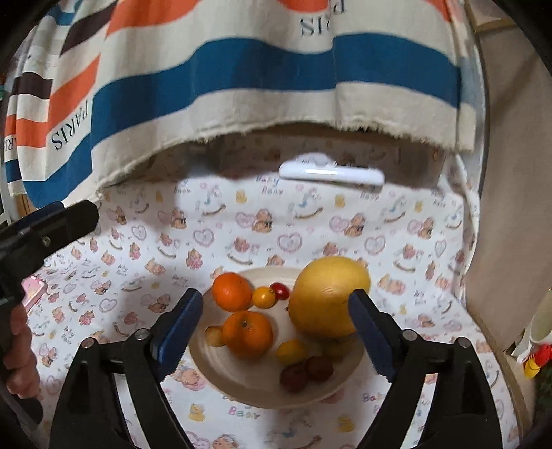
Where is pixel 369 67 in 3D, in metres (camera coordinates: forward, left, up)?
(0.152, -0.096, 0.170)

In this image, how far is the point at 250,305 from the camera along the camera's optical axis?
0.249 meters

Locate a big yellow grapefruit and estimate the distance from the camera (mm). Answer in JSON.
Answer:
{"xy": [328, 297], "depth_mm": 172}

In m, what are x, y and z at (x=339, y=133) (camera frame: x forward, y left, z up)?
(0.366, -0.123, 0.193)

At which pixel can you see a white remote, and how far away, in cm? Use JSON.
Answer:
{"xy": [331, 174], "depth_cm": 25.3}

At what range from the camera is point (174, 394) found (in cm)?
14.3

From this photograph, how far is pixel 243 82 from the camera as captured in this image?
176 millimetres

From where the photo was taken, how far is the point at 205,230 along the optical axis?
30.9 cm

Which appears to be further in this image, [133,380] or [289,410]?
[289,410]

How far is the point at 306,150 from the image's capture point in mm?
360

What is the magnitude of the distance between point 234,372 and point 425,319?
11.05 inches

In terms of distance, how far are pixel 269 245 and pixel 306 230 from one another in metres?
0.058

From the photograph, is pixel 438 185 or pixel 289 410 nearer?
pixel 289 410

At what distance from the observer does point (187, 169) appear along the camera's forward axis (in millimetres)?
286

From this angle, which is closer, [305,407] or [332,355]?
[305,407]

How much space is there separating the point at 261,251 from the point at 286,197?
0.303 feet

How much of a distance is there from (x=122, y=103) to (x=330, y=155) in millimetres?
328

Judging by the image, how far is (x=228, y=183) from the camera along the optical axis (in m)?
0.277

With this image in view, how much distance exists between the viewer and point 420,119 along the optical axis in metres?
0.160

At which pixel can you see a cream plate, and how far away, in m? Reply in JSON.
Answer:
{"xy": [242, 387], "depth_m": 0.155}
